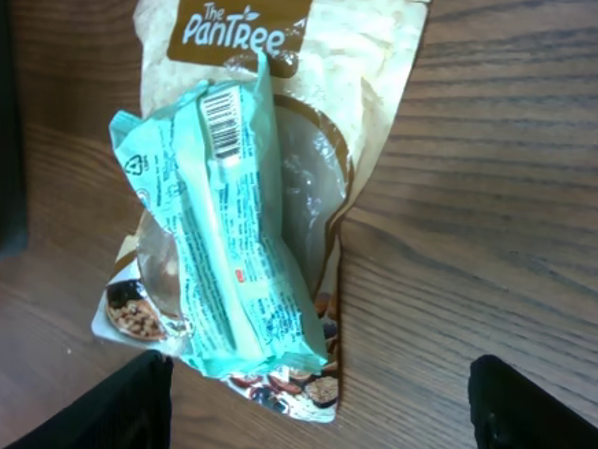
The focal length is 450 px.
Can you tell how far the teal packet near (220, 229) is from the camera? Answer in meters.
around 0.177 meters
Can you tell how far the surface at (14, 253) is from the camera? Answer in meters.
around 0.415 meters
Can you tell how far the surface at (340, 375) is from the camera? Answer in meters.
around 0.228 meters
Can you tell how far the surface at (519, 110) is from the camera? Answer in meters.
around 0.153 meters
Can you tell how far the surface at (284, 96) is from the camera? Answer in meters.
around 0.185 meters
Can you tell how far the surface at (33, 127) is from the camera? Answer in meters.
around 0.356 meters
